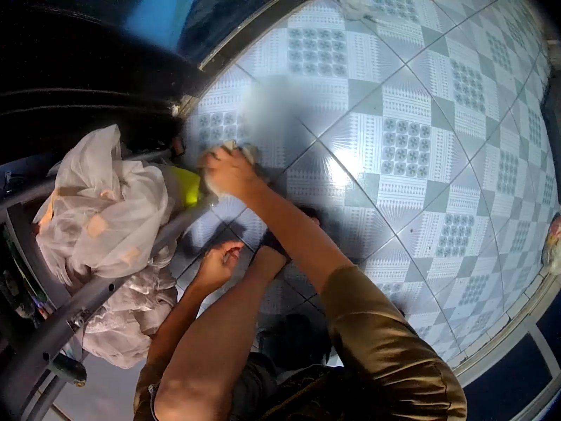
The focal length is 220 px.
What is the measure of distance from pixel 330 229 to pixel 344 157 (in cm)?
17.5

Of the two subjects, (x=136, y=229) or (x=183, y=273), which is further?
(x=183, y=273)

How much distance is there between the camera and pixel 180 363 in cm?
20.1

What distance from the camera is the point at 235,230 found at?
0.555 meters

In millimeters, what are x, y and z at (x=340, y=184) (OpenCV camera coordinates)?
(138, -61, 480)

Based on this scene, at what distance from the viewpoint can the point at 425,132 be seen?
0.412 m

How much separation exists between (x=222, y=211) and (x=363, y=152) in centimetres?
37.1

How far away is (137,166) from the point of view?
18.6 cm

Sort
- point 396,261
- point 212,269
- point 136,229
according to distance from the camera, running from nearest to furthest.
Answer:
point 136,229 → point 212,269 → point 396,261

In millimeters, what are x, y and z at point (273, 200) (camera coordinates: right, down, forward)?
(-13, -18, 374)

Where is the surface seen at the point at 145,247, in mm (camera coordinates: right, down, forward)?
(-154, 41, 209)

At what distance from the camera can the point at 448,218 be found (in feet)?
1.529

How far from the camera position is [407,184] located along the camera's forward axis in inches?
18.03

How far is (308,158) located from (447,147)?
372mm

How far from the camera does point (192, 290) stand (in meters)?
0.352

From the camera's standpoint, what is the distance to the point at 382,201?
1.576ft

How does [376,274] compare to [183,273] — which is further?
[183,273]

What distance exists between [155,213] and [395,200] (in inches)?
19.43

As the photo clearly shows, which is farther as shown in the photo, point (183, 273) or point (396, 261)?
point (183, 273)

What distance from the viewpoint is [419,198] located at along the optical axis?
0.465m

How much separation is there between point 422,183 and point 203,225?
1.900 feet

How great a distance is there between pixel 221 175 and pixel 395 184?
0.397 metres

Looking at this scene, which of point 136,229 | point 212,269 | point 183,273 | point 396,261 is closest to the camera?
point 136,229
